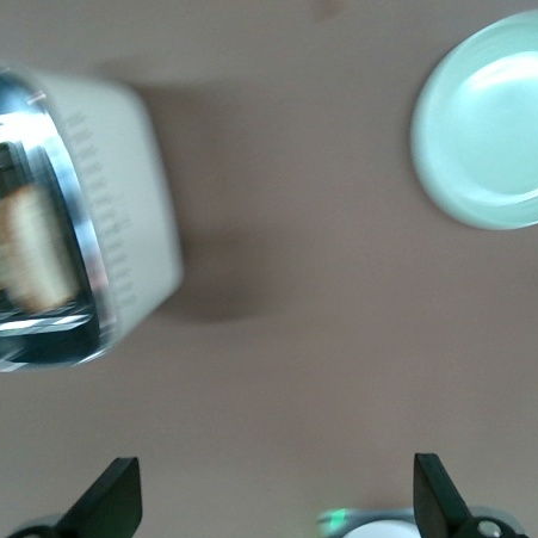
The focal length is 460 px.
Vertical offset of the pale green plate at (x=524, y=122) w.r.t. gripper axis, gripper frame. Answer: Up: 20.6 cm.
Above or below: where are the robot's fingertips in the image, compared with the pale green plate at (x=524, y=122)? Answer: Below.
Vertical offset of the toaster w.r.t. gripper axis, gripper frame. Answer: Up: 7.7 cm.
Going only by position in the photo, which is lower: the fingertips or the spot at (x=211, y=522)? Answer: The spot at (x=211, y=522).
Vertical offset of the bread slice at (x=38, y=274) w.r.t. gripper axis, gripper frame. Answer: Up: 5.8 cm.
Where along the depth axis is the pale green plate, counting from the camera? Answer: 46.3 cm.
